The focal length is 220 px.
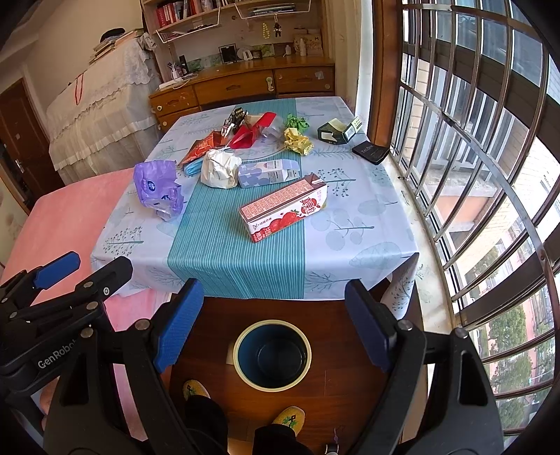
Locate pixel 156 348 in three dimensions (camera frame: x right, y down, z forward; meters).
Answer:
(-0.048, 0.053, 0.068)

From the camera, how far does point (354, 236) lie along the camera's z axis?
12.48 inches

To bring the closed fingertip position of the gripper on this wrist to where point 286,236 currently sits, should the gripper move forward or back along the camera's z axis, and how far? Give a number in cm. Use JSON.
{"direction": "forward", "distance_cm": 20.6}

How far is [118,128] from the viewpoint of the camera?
1139 millimetres

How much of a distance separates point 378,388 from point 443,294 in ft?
1.529

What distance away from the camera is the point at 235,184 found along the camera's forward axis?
0.417m

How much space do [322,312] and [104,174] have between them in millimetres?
1285

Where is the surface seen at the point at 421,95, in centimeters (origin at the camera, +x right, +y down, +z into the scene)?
(54.9, -46.1, 55.8)

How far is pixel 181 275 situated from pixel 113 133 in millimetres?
1488

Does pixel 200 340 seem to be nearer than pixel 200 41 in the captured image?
Yes

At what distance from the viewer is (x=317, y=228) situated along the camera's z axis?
1.104ft

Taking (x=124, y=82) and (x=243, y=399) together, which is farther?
(x=124, y=82)

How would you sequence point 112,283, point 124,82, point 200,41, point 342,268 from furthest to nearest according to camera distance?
point 200,41 → point 124,82 → point 342,268 → point 112,283

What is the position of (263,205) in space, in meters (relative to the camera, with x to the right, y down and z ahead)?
(-0.015, -0.021, 0.315)

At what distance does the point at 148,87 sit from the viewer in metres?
1.131

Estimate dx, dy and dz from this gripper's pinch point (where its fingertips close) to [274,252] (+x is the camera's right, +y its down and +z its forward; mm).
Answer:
(1, 12, 189)

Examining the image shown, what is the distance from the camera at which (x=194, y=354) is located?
0.762 m

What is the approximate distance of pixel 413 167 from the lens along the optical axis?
795 mm

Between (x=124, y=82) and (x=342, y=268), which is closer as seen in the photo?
(x=342, y=268)

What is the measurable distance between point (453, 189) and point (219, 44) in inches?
69.63

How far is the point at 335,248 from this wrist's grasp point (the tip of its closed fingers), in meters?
0.202

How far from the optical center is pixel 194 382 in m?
0.673

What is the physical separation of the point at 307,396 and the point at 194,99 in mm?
1648

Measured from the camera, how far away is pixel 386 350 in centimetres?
6.8

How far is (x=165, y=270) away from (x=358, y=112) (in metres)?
0.930

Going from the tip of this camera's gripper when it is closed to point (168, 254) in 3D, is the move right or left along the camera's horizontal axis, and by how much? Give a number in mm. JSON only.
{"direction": "left", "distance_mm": 184}

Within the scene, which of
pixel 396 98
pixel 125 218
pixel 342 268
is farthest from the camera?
pixel 396 98
